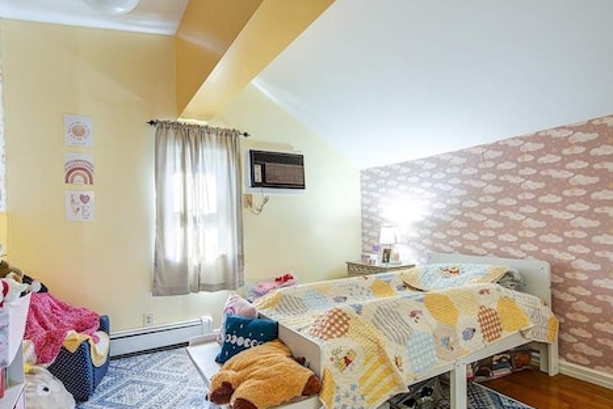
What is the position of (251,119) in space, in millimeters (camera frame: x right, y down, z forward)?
(-601, -882, 3551)

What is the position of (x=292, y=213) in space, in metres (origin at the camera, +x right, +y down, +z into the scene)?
(-0.18, 0.11, 3.75)

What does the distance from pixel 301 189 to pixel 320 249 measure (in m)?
0.77

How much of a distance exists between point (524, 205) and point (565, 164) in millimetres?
377

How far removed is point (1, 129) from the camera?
2.38m

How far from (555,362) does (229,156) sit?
317 centimetres

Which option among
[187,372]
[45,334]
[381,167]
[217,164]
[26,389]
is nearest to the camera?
[26,389]

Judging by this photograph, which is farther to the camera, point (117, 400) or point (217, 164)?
point (217, 164)

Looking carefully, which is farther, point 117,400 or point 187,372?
point 187,372

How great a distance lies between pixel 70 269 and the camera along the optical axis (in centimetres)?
259

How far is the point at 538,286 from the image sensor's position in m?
2.59

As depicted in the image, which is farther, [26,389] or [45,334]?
[45,334]

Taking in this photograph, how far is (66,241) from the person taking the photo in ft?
8.50

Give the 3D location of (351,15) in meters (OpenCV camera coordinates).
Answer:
(0.28, -1.26, 2.35)

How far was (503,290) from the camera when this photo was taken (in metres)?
2.32

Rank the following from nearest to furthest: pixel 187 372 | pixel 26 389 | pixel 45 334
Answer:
1. pixel 26 389
2. pixel 45 334
3. pixel 187 372

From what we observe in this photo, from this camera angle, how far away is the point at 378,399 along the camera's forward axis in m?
1.51

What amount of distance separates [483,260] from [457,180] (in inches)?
29.6

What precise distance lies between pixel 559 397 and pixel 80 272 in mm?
3593

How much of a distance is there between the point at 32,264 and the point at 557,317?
4.04 metres

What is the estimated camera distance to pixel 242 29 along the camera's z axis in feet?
5.65

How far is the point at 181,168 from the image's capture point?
3.04 meters

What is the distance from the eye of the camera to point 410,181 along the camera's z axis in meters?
3.63
